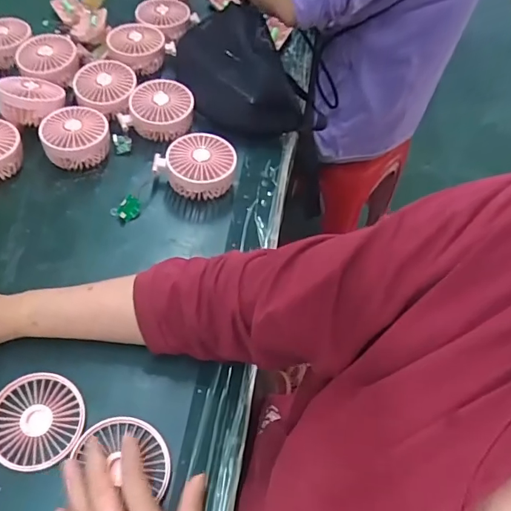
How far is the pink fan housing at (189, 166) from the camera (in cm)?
57.8
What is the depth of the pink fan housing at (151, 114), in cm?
63.6
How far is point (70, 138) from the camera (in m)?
0.585
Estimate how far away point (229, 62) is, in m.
0.621
